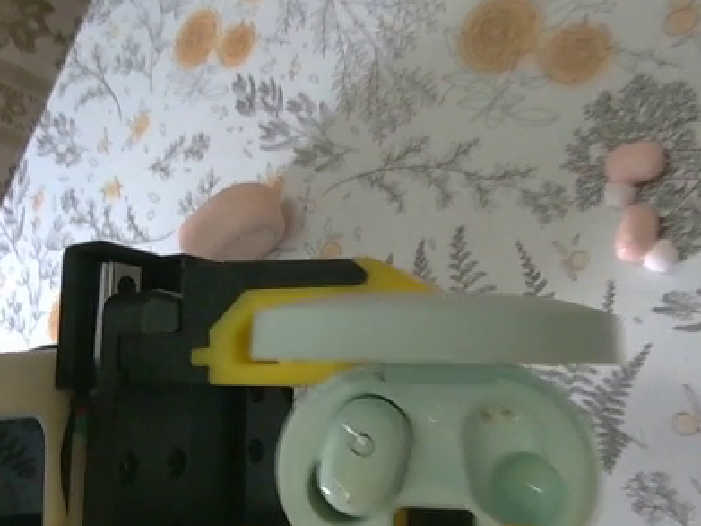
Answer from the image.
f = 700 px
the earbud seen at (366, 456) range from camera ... 4.8 in
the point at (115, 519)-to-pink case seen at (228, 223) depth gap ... 7.8 in
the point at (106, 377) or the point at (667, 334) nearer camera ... the point at (106, 377)
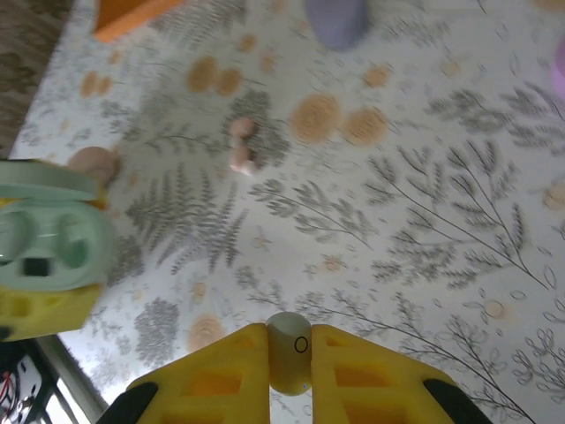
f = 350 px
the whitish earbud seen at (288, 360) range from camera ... 3.4 in
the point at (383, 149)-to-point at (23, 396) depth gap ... 5.5 in
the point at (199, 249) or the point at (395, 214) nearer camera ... the point at (395, 214)
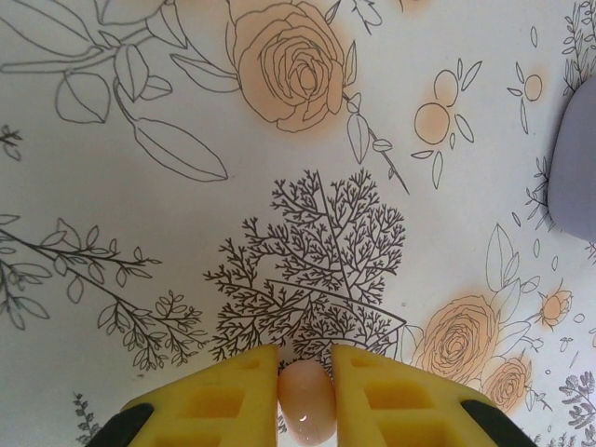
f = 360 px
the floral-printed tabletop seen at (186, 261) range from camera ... 3.1 in
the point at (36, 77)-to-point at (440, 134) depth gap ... 1.6 in
